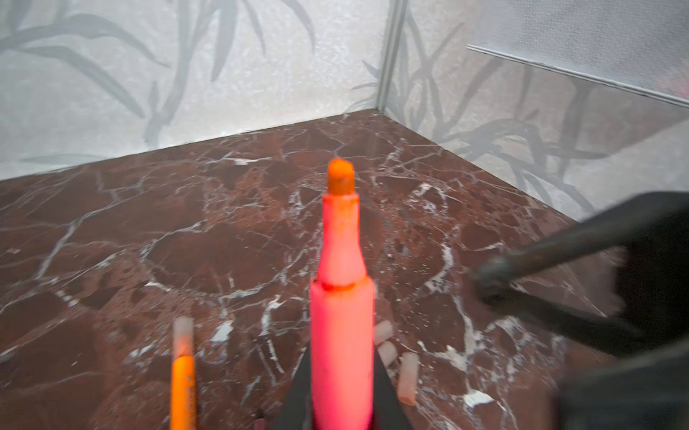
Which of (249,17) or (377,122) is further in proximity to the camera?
(377,122)

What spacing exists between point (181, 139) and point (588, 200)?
820 millimetres

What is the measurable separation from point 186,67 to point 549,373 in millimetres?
661

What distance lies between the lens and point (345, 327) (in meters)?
0.050

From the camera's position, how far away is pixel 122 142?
16.97 inches

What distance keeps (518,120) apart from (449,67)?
0.202 m

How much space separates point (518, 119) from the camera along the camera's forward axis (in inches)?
20.53

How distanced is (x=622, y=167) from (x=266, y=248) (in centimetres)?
61.8

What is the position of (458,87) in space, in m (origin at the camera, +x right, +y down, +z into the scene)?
(0.283, -0.292, 0.594)

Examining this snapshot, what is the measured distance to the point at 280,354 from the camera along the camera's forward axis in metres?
0.225

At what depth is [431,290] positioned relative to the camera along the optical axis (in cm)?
29.5

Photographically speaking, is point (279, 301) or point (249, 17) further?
point (249, 17)

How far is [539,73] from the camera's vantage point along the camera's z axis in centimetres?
47.4

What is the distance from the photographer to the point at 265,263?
0.293 m

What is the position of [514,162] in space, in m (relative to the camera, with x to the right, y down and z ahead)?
(0.393, -0.110, 0.554)

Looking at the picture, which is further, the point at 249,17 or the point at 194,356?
the point at 249,17

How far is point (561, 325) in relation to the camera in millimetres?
100

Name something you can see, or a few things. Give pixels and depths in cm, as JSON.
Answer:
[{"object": "pink-red pen", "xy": [341, 335], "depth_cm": 5.1}]
